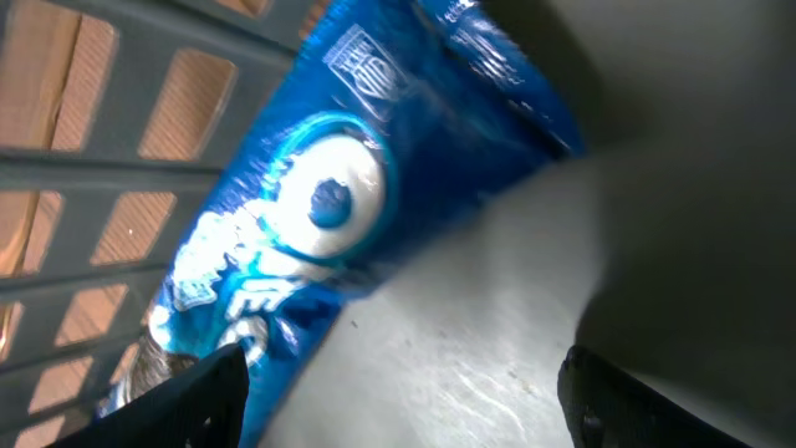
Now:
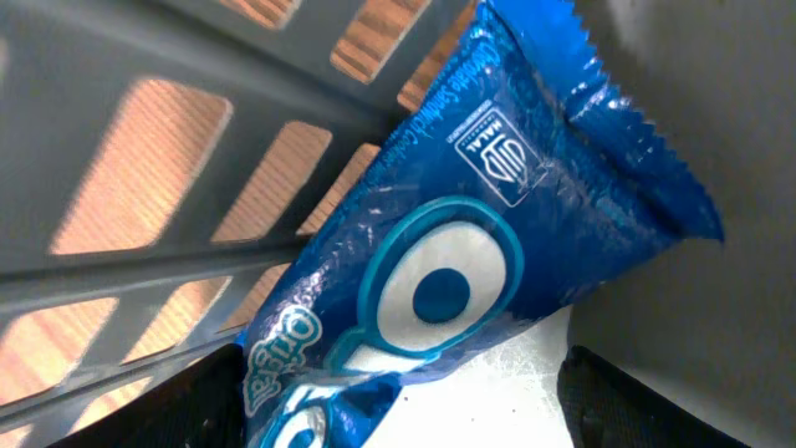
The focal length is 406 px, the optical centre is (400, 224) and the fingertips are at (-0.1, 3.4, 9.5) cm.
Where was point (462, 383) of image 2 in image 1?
[402, 307]
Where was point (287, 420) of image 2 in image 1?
[229, 324]
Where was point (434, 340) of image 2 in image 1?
[332, 246]
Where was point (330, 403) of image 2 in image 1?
[272, 316]
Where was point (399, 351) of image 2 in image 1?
[306, 257]
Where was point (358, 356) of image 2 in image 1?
[272, 261]
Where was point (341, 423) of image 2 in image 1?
[282, 334]
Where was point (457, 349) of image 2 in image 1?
[356, 257]
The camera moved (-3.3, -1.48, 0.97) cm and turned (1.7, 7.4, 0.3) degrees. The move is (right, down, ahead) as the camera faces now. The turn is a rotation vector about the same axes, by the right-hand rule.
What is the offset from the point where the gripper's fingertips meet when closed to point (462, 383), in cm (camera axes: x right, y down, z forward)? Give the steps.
Match in image 1: (402, 307)
Lens distortion: small
With the camera's turn undone = (402, 307) rotated by (-1.7, -7.4, -0.3) degrees = (350, 320)
Shift in x = 350 - 462 = -112 px
Pixels from centre = 350 - 400 = -50 px
Depth = (focal length * move right - pixels from centre * move ahead) / shift = (406 * (-3.3) - (-50) * 0.97) / (-112) = (-1339.8 - (-48.5)) / (-112) = -1291.3 / (-112) = 11.5 cm
Right of the camera = (x - centre x) * depth / focal length = (462 - 400) * 11.5 / 406 = 1.8 cm
Down from the camera = (y - centre y) * depth / focal length = (383 - 224) * 11.5 / 406 = 4.5 cm
From the fingertips = (right, down, depth) - fingertips = (1.8, 4.5, 11.5) - (-0.1, 3.4, 9.5) = (1.9, 1.1, 2.0) cm
Between the fingers? no
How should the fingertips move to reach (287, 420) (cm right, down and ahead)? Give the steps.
Match in image 1: (229, 324)
Lens distortion: small
With the camera's turn undone = (229, 324) rotated by (-1.7, -7.4, -0.3) degrees = (162, 345)
Shift in x = 162 - 287 = -125 px
Pixels from centre = 162 - 400 = -238 px
Depth = (focal length * move right - pixels from centre * move ahead) / shift = (406 * (-3.3) - (-238) * 0.97) / (-125) = (-1339.8 - (-230.86)) / (-125) = -1108.94 / (-125) = 8.9 cm
Right of the camera = (x - centre x) * depth / focal length = (287 - 400) * 8.9 / 406 = -2.5 cm
Down from the camera = (y - centre y) * depth / focal length = (420 - 224) * 8.9 / 406 = 4.3 cm
From the fingertips = (right, down, depth) - fingertips = (-2.5, 4.3, 8.9) - (-0.1, 3.4, 9.5) = (-2.4, 0.9, -0.6) cm
Between the fingers? maybe
